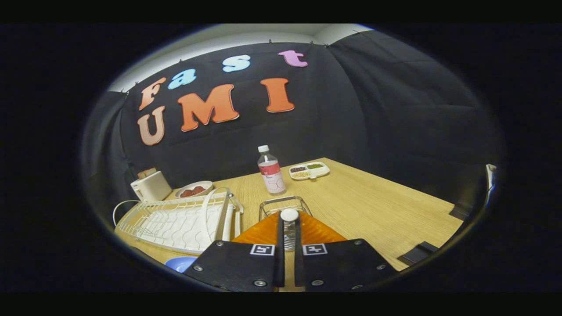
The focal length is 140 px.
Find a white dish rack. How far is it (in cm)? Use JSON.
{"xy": [180, 224], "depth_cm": 30.0}
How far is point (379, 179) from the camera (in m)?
0.420
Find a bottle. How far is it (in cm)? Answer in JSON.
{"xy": [268, 163], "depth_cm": 41.4}
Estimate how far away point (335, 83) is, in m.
0.714
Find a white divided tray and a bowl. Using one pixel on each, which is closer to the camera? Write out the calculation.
White divided tray: at (311, 172), depth ≈ 56.1 cm
Bowl: at (205, 183), depth ≈ 62.0 cm
Depths: 56.1 < 62.0
Closer: white divided tray
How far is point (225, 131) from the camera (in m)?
0.682
